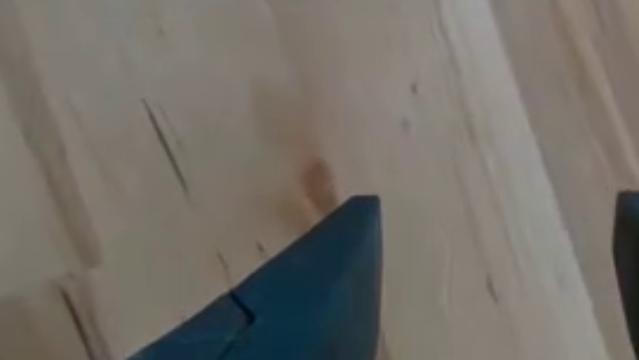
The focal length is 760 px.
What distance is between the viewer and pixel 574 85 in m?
0.144

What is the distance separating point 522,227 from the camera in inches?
5.63

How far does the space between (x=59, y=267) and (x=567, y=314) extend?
9.0 cm

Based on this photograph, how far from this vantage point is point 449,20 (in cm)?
14.2

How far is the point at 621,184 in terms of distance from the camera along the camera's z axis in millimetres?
145

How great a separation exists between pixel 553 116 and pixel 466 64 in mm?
20

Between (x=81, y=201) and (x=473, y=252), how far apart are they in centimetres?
6.9

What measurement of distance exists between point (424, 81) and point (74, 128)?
2.43 inches

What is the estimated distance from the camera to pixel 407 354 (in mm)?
141

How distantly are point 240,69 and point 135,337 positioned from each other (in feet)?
0.159

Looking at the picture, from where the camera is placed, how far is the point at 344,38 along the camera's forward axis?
140 millimetres

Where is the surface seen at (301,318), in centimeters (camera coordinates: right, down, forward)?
(-0.1, 1.2, 7.1)

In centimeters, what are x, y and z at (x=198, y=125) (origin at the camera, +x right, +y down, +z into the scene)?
(-2.1, -1.0, 13.8)

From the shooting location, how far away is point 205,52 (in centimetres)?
13.8

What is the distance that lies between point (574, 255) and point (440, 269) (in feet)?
0.087

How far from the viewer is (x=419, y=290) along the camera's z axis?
14.1cm

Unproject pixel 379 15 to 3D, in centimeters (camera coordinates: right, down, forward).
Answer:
(1.1, -3.1, 14.1)

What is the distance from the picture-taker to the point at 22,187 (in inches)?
5.37
